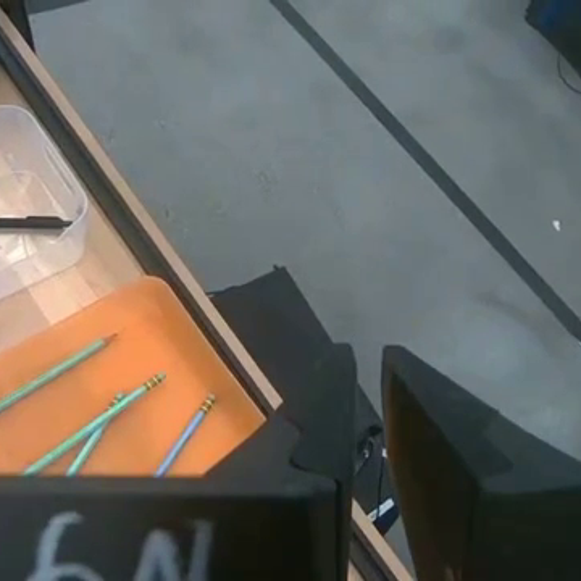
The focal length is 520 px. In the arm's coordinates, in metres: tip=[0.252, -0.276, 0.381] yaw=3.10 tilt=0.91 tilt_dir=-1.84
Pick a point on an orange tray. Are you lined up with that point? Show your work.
Orange tray: at (158, 344)
Going straight down, the gripper lands at: (187, 530)
Gap right in the image ≈ -0.045 m
Gap up in the image ≈ 0.156 m
Image right, in the arm's axes = (cos(yaw), sin(yaw)) = (cos(3.10), sin(3.10)) = (-0.999, 0.042)
Image up, in the arm's axes = (-sin(yaw), cos(yaw)) = (-0.042, -0.999)
Move = gap right × image right + gap up × image up = -0.045 × (-0.999, 0.042) + 0.156 × (-0.042, -0.999) = (0.038, -0.158) m
Goal = tip + move = (0.252, -0.276) + (0.038, -0.158) = (0.290, -0.434) m
Length of the move = √(0.038² + (-0.158)²) = 0.163 m
Lined up (within 0.02 m)? 0.163 ≥ 0.02, so no
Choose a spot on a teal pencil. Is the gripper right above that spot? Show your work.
Teal pencil: at (55, 372)
Going straight down, the gripper lands at: (187, 530)
Gap right in the image ≈ -0.127 m
Gap up in the image ≈ 0.121 m
Image right, in the arm's axes = (cos(yaw), sin(yaw)) = (cos(3.10), sin(3.10)) = (-0.999, 0.042)
Image up, in the arm's axes = (-sin(yaw), cos(yaw)) = (-0.042, -0.999)
Move = gap right × image right + gap up × image up = -0.127 × (-0.999, 0.042) + 0.121 × (-0.042, -0.999) = (0.122, -0.126) m
Goal = tip + move = (0.252, -0.276) + (0.122, -0.126) = (0.374, -0.402) m
Length of the move = √(0.122² + (-0.126)²) = 0.175 m
Lined up (within 0.02 m)? 0.175 ≥ 0.02, so no
